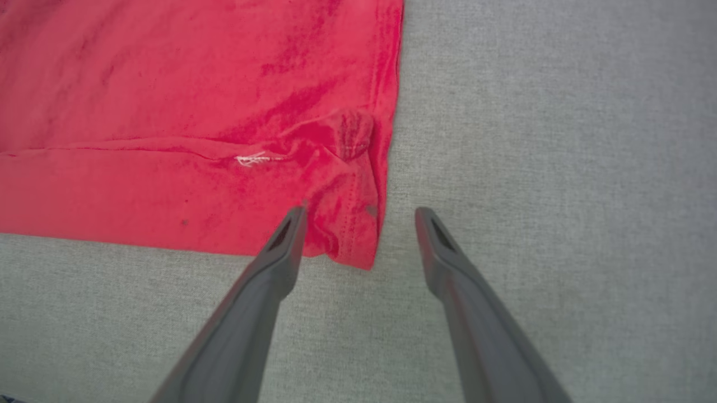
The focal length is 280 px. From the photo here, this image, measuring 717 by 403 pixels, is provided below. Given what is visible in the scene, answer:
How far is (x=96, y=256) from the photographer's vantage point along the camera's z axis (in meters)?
0.166

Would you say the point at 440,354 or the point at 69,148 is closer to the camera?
the point at 440,354

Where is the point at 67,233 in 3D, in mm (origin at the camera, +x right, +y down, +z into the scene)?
(-185, 21, 167)

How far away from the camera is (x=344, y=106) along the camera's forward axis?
0.165 m

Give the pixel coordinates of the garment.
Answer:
[168, 111]

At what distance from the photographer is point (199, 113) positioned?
0.172 metres

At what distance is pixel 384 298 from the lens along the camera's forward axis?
15.3cm

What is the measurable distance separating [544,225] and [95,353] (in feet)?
0.922

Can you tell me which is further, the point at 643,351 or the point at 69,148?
the point at 69,148

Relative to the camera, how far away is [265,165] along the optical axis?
16.2 cm

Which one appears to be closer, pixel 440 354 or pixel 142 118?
pixel 440 354

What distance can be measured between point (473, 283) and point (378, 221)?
0.279ft

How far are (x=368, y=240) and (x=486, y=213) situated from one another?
0.069 meters

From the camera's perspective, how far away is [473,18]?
0.585ft

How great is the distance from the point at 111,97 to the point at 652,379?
37.4 cm

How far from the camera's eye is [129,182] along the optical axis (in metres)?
0.166

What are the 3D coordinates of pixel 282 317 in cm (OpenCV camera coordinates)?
(-4.2, 6.6, 15.4)

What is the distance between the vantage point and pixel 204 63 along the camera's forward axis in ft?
0.590
